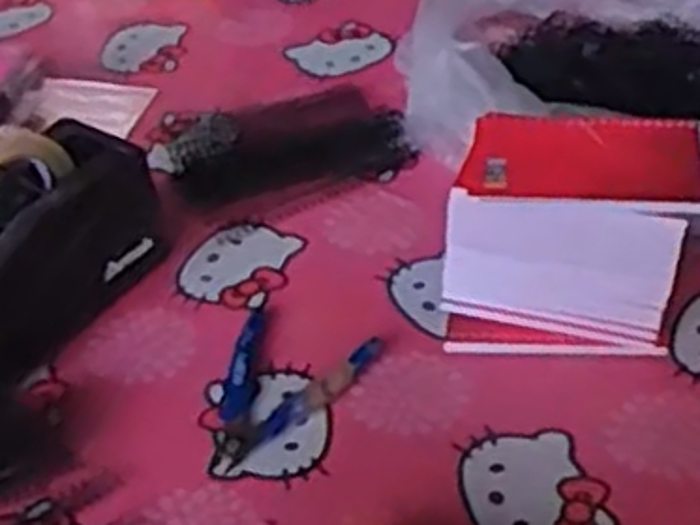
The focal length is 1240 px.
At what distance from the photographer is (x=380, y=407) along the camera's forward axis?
728 millimetres

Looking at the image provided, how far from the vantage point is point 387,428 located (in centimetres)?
71.6

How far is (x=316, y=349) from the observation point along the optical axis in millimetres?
764

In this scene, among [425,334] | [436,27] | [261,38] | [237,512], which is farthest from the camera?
[261,38]

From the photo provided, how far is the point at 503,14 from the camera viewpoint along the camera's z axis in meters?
1.01

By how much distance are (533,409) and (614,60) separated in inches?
11.08

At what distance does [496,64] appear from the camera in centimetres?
85.7

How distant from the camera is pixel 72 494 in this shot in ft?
2.30

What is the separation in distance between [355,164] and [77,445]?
30.1 cm

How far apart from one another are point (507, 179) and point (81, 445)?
0.29m

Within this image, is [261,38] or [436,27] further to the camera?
[261,38]

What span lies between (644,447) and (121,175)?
35.9 cm

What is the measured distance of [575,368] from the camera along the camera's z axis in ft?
2.42

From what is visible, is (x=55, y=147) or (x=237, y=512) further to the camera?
(x=55, y=147)

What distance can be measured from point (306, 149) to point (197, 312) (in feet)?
0.64

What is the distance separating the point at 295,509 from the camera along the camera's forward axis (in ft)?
2.25

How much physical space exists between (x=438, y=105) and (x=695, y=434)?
0.31 meters

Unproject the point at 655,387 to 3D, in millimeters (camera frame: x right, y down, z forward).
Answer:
(177, 72, 716)

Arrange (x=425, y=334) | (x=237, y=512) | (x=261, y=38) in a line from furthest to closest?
1. (x=261, y=38)
2. (x=425, y=334)
3. (x=237, y=512)

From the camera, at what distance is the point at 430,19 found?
3.003 feet

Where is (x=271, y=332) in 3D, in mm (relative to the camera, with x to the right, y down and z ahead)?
(-49, 43, 780)

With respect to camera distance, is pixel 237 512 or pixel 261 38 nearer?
pixel 237 512

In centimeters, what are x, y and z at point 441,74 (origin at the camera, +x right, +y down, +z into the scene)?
(6.6, -13.5, 87.3)
